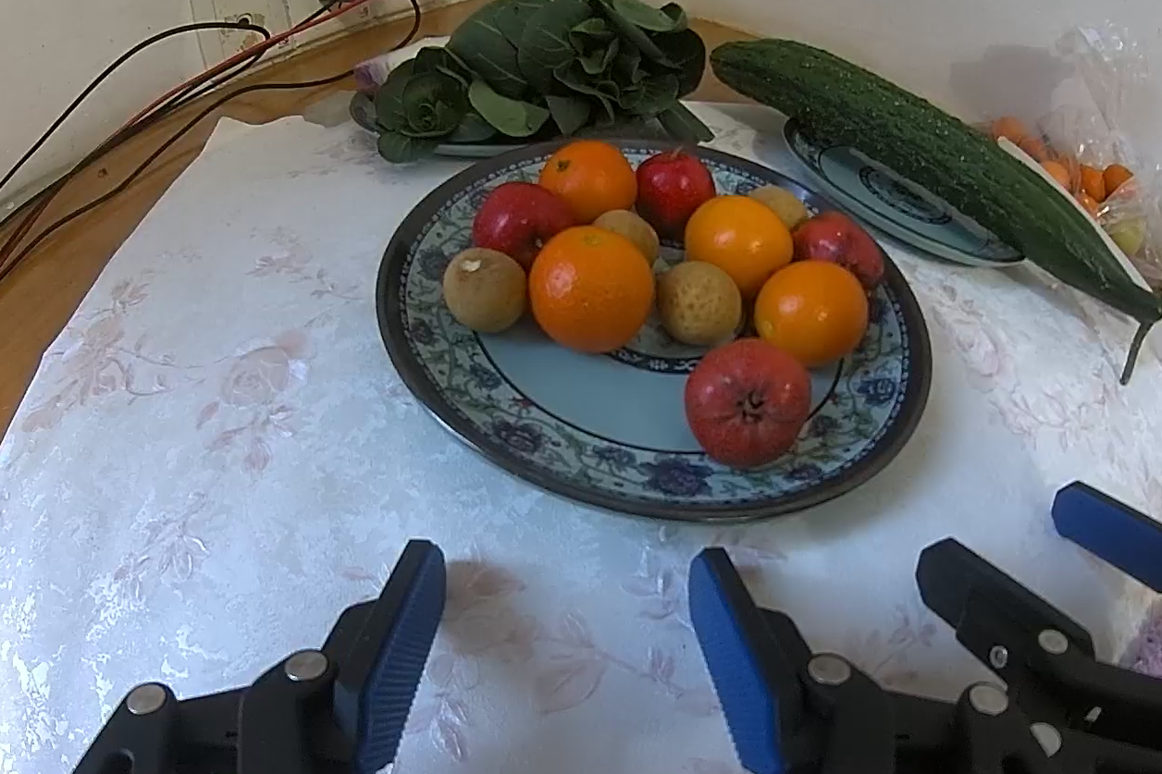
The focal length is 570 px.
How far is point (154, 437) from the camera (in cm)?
14.4
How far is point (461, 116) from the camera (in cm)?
22.3
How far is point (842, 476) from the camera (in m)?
0.125
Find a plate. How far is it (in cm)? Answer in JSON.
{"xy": [871, 191], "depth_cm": 24.3}
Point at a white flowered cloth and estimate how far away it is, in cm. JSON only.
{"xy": [218, 467], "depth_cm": 14.0}
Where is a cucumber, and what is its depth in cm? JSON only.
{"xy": [846, 104], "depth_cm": 22.6}
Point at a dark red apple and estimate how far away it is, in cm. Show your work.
Location: (748, 396)
Endpoints: (714, 459), (775, 346)
Span in pixels = √((775 − 714)² + (459 − 346)²) = 128 px
Real span ≈ 3.0 cm
Distance = focal length × real span ÷ span in pixels = 570 × 3.0 ÷ 128 = 13.4 cm
